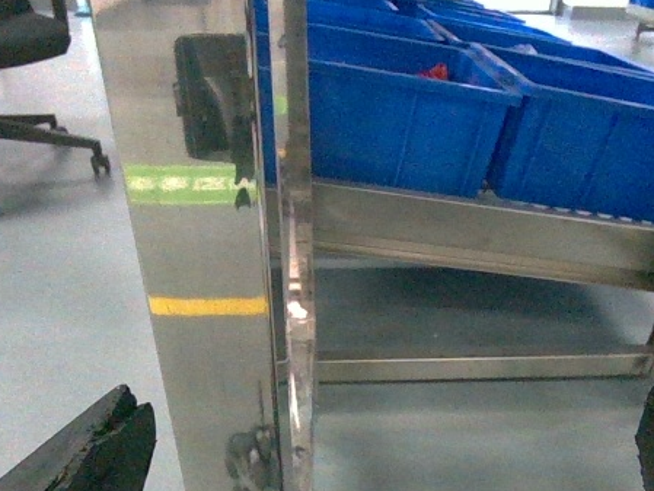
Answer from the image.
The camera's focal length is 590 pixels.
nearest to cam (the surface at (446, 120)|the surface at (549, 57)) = surface at (446, 120)
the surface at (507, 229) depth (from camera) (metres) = 0.853
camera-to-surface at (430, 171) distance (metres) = 0.858
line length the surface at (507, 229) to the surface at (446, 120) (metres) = 0.183
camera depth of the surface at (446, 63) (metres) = 1.083
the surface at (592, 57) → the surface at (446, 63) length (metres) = 0.603
